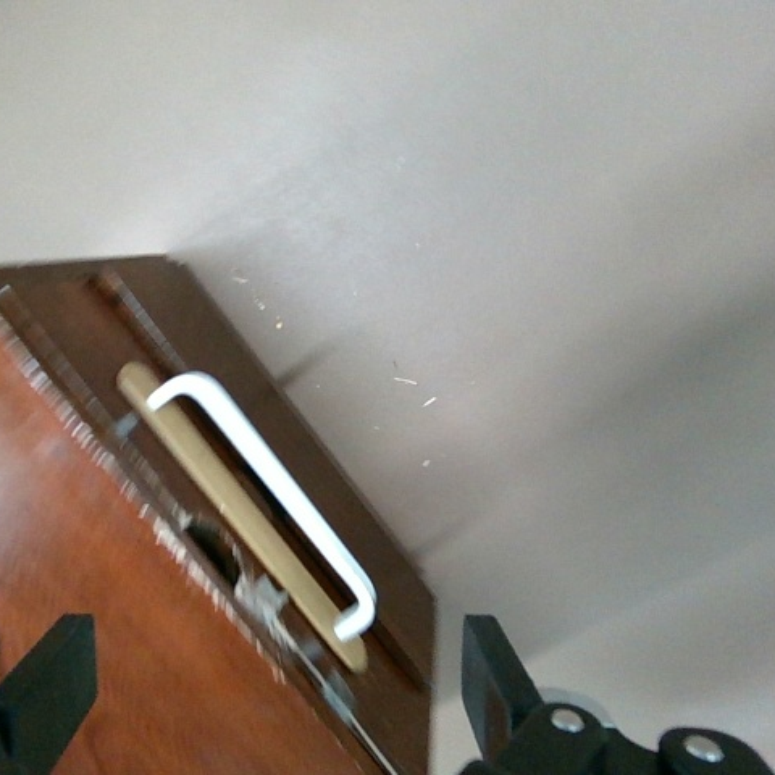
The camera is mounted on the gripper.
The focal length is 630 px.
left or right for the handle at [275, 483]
The handle at [275, 483]? left.

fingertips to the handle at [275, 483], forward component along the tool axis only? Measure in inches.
About 6.0 inches along the axis.

